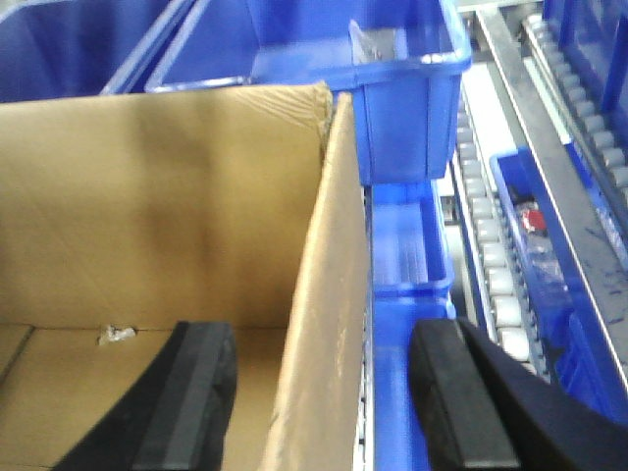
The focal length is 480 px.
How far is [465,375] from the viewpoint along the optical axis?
95 millimetres

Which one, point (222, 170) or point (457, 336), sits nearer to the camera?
point (457, 336)

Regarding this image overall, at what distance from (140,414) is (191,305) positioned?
36.6cm

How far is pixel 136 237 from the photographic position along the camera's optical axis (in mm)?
392

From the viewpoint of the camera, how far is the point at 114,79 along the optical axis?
1.907ft

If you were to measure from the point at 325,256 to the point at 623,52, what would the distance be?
55.0 cm

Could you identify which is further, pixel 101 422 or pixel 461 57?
pixel 461 57

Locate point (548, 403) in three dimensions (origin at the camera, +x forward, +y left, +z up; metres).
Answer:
(0.079, -0.038, -0.030)

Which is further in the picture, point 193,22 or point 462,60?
point 193,22

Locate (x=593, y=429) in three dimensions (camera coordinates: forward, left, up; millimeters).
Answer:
(72, -41, -31)

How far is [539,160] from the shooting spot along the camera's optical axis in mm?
550

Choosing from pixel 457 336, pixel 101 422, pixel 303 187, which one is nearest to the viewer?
pixel 101 422

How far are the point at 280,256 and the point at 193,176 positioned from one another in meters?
0.095

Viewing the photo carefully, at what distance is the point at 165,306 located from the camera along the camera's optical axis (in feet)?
1.454

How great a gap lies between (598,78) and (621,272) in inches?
12.98

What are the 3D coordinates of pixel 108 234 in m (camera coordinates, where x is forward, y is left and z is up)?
(0.393, 0.163, -0.011)

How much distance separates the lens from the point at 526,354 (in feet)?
1.397

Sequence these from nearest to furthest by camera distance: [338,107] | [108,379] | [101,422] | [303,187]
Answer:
[101,422]
[338,107]
[303,187]
[108,379]

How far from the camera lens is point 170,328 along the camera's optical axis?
0.463m

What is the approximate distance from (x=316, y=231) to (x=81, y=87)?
29.23 inches

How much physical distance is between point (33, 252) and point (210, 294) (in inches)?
5.98

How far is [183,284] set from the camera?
42.2 centimetres

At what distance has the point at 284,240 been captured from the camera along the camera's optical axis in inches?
14.89
